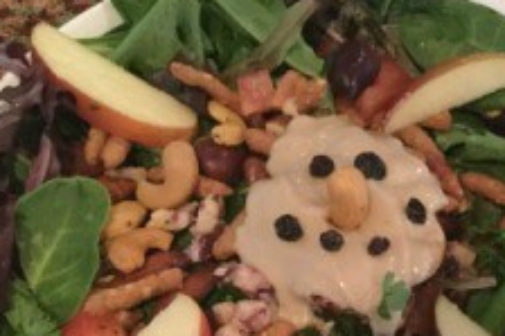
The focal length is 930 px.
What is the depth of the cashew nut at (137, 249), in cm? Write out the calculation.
Opposite edges: (110, 263), (171, 232)
Physical size ≈ 2.3 cm
Size in the image = √((171 − 110)² + (263 − 232)²) = 68 px
Depth = focal length × physical size / size in the image = 930 × 2.3 / 68 = 31.5 cm
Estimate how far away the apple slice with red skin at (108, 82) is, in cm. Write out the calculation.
Opposite edges: (30, 37), (193, 134)
Physical size ≈ 6.7 cm
Size in the image = √((193 − 30)² + (134 − 37)²) = 190 px
Depth = focal length × physical size / size in the image = 930 × 6.7 / 190 = 32.8 cm
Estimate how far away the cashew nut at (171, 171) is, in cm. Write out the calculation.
Opposite edges: (192, 145), (146, 207)
Physical size ≈ 2.7 cm
Size in the image = √((192 − 146)² + (207 − 145)²) = 77 px
Depth = focal length × physical size / size in the image = 930 × 2.7 / 77 = 32.6 cm
